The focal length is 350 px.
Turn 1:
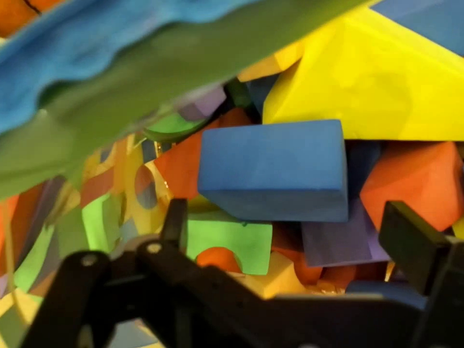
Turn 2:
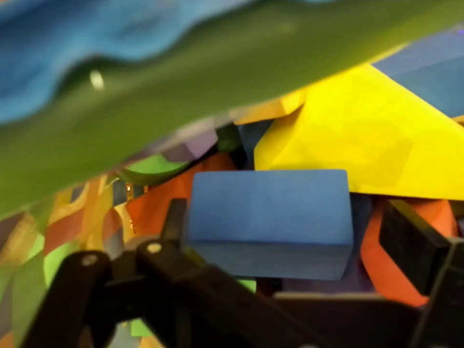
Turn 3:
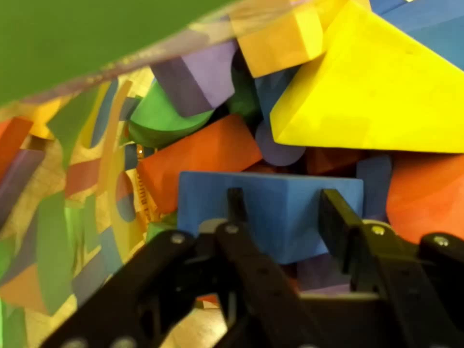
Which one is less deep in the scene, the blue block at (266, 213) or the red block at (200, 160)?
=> blue block
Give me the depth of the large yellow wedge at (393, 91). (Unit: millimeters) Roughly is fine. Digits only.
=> 177
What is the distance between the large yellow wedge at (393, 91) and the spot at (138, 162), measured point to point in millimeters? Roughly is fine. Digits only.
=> 164
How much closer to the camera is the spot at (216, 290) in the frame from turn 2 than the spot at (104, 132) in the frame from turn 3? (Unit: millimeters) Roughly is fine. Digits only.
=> 87
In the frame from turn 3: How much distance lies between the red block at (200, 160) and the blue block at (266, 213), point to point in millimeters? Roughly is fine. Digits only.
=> 78
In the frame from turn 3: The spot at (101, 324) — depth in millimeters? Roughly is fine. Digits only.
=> 81
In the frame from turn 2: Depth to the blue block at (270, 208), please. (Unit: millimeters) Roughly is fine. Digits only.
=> 168
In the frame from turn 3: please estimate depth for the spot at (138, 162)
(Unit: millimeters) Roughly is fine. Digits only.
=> 247
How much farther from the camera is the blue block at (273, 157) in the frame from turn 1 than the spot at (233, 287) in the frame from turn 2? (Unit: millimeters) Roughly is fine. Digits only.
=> 97
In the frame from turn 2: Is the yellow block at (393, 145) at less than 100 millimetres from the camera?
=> no
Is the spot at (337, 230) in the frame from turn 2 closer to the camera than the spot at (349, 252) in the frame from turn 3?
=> no
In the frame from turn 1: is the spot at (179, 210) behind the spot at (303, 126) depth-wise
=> no
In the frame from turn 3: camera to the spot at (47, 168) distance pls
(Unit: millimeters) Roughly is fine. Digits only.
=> 298
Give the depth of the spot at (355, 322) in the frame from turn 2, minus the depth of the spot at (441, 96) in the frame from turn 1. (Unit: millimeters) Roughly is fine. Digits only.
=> -94
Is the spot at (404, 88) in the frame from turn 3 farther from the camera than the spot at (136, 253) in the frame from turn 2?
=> yes
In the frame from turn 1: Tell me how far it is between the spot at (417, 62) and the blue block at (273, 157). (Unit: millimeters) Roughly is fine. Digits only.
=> 81
